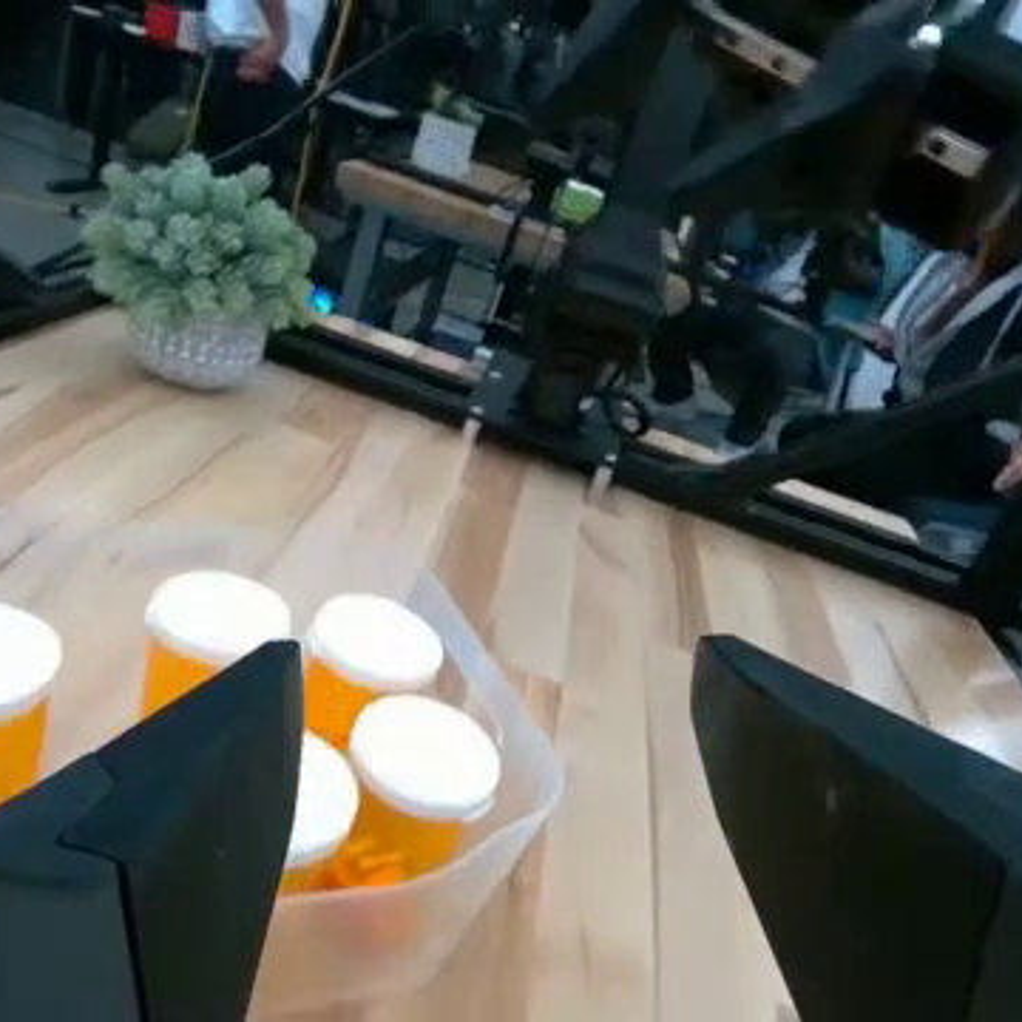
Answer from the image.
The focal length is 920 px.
How wide is the white cap at pixel (x=421, y=748), so I know how far to open the claw in centimeters?

4 cm

